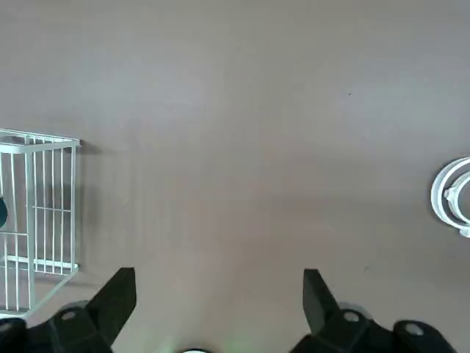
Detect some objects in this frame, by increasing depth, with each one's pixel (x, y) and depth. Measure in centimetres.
1. dark teal round object: [3, 208], 50.7 cm
2. white plastic ring: [452, 194], 60.9 cm
3. white plastic ring: [438, 201], 61.4 cm
4. white wire rack: [37, 171], 62.5 cm

